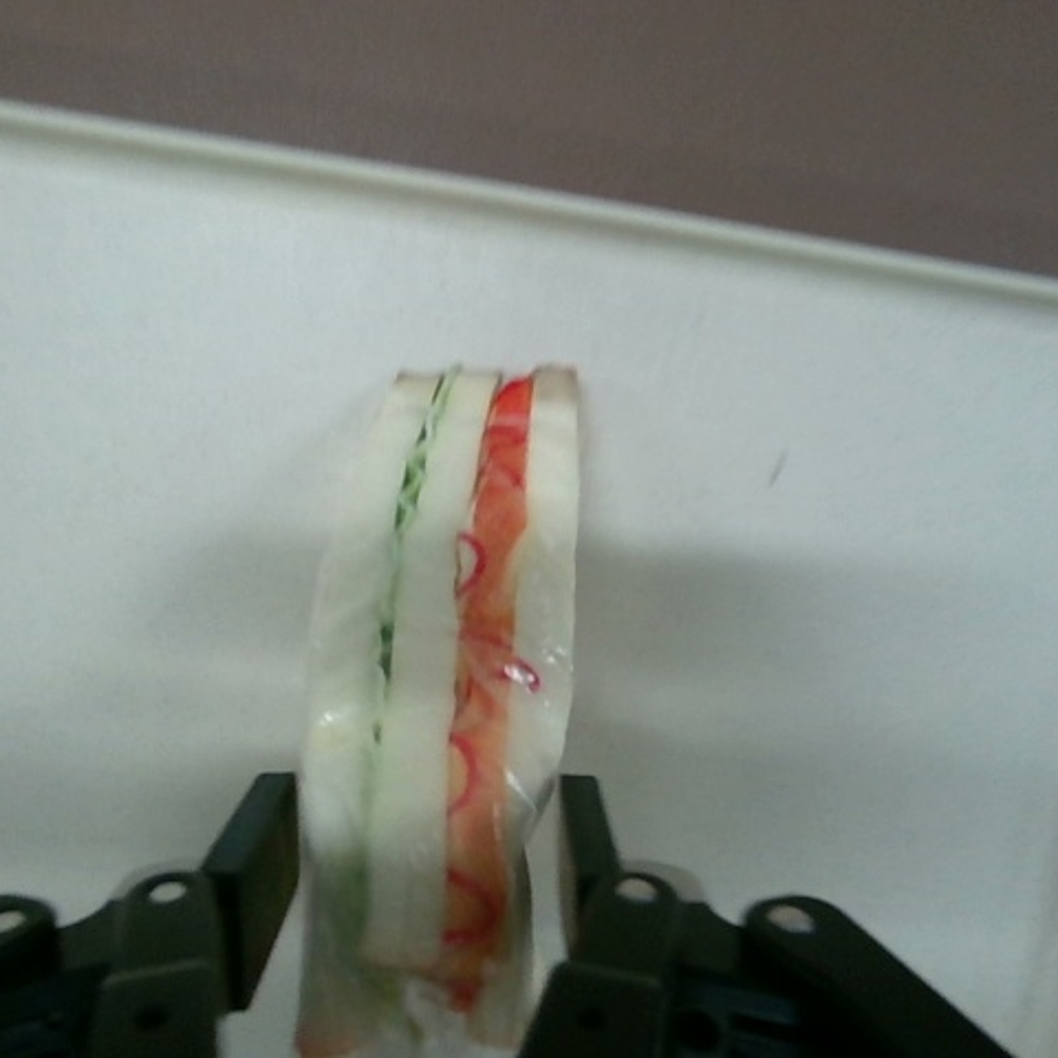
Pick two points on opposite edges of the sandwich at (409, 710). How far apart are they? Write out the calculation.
True size ≈ 4.7 cm
Edges: (307, 707), (569, 717)
Apparent size = √((569 − 307)² + (717 − 707)²) = 262 px
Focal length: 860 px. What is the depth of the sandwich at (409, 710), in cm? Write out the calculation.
Distance = focal length × true size / apparent size = 860 × 4.7 / 262 = 15.4 cm
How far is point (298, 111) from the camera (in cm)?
20.8
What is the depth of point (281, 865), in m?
0.146
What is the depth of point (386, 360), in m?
0.215
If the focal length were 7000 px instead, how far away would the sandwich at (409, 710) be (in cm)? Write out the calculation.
Distance = focal length × true size / apparent size = 7000 × 4.7 / 262 = 125.6 cm
